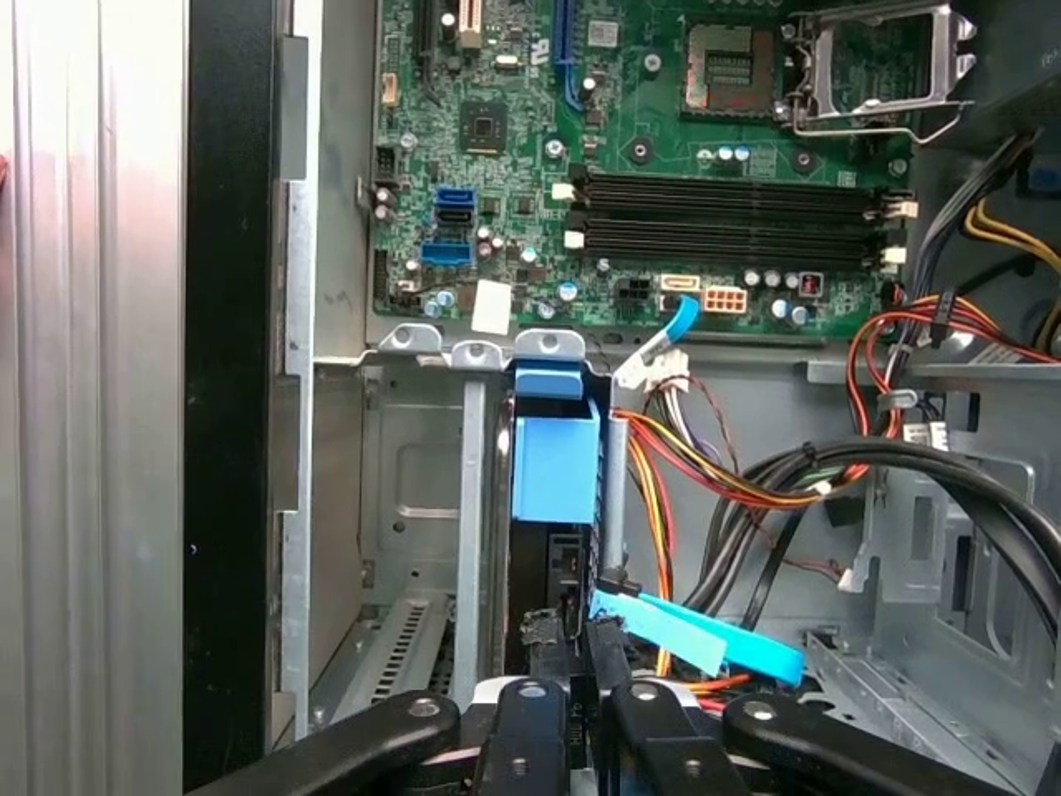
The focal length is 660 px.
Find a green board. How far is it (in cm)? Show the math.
Position in the image: (639, 103)
Edges: (397, 164), (904, 164)
Apparent size = 904 - 397 = 507 px
Actual size: about 23.1 cm
Depth = focal length * actual size / apparent size = 660 * 23.1 / 507 = 30.1 cm
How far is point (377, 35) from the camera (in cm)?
29.3
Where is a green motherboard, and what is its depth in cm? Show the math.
Position in the image: (539, 115)
Edges: (377, 158), (906, 172)
Apparent size = sqrt((906 - 377)^2 + (172 - 158)^2) = 529 px
Actual size: about 24.0 cm
Depth = focal length * actual size / apparent size = 660 * 24.0 / 529 = 29.9 cm
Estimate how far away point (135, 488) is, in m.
0.320
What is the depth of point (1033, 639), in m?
0.219
